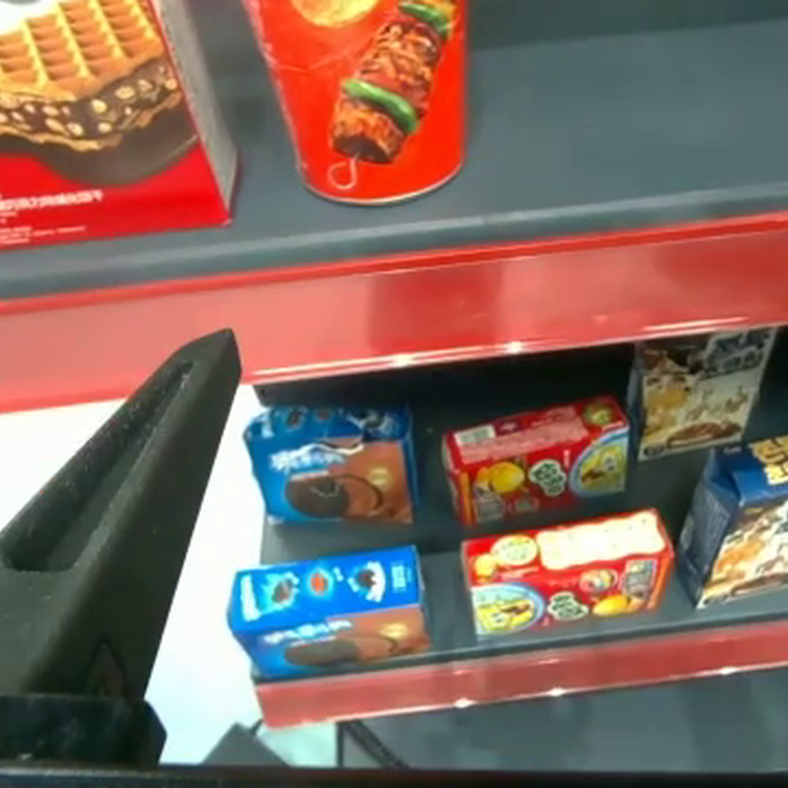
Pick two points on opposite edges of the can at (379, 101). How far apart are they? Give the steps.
Actual size ≈ 6.2 cm
Edge pixels: (281, 101), (465, 101)
Size in the image = 465 - 281 = 184 px
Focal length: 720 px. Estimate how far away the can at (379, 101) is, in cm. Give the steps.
Distance from the camera = focal length × actual size / size in the image = 720 × 6.2 / 184 = 24.3 cm
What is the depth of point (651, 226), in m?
0.248
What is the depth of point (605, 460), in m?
0.599
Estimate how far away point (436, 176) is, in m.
0.258
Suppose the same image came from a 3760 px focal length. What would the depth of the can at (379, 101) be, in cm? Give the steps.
Distance from the camera = focal length × actual size / size in the image = 3760 × 6.2 / 184 = 126.7 cm
